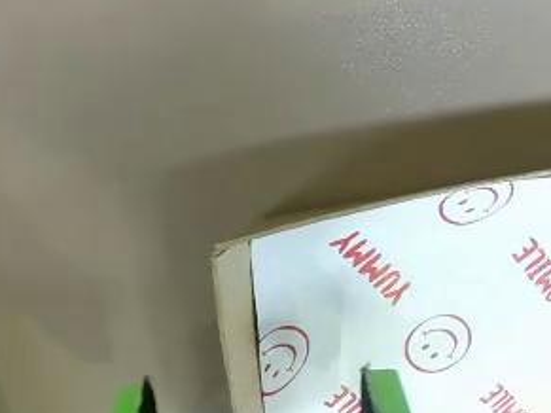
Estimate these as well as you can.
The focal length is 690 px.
Looking through the camera, pixel (495, 376) is about 7 inches away.
Between pixel (224, 391) and pixel (493, 2), the nearer to the camera turns out to be pixel (493, 2).
The scene depth at pixel (432, 389) is 7 inches.
In this image, the depth of pixel (184, 290) is roughly 6 inches.
